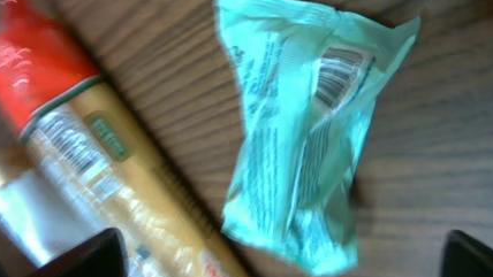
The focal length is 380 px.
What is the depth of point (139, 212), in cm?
22.4
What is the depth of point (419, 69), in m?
0.151
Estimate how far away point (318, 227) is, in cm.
16.2
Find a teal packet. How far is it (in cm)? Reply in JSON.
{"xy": [316, 58], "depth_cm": 13.4}
